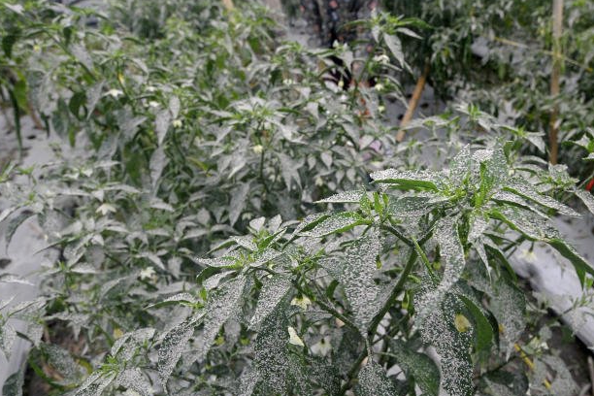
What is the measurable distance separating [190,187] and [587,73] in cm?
201

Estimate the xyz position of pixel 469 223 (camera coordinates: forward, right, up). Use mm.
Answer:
(500, 211, -32)

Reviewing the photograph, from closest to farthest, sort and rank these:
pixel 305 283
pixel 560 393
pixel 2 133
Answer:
pixel 305 283, pixel 560 393, pixel 2 133

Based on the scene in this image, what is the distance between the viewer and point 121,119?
1.20 metres

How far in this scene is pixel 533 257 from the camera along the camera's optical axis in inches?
33.1

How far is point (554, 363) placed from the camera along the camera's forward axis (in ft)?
2.98

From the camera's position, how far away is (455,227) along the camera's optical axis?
483 millimetres

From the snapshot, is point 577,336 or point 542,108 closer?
point 577,336

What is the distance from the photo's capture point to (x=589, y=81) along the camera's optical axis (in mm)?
1979

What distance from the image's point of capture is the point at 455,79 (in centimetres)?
303

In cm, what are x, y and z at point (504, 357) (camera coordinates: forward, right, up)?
(96, 50, -38)

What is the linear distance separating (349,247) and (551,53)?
7.39 feet

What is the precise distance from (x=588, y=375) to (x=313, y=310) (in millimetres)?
1570

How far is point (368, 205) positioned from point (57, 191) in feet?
2.91

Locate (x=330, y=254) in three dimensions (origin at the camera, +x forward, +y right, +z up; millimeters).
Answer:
(704, 58, -95)

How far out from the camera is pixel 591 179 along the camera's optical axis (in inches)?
25.2

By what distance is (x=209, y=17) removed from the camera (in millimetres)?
3250

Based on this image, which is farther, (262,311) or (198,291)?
(198,291)

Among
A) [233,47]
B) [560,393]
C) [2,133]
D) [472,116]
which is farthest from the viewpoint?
[2,133]

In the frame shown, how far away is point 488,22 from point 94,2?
2794mm

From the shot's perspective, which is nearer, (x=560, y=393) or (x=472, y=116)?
(x=560, y=393)

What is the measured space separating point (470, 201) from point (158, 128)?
2.67 ft

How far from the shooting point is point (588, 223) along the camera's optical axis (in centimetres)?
222
